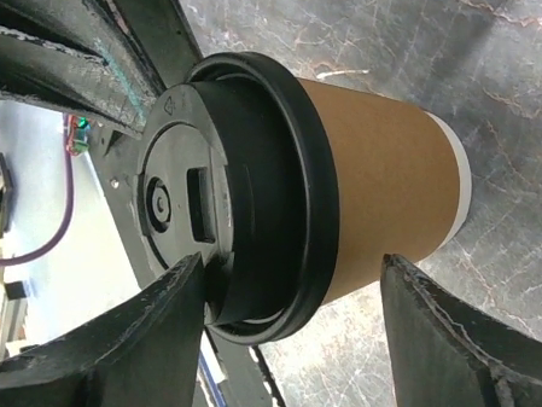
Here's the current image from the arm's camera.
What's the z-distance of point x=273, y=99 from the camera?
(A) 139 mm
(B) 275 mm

A

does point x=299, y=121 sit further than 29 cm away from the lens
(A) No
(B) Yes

A

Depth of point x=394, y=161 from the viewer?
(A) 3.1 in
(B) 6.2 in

B

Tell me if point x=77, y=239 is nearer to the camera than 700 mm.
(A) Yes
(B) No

A

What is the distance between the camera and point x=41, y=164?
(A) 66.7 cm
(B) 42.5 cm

A

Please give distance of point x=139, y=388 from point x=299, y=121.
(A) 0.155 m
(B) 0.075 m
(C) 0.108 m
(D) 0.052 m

B

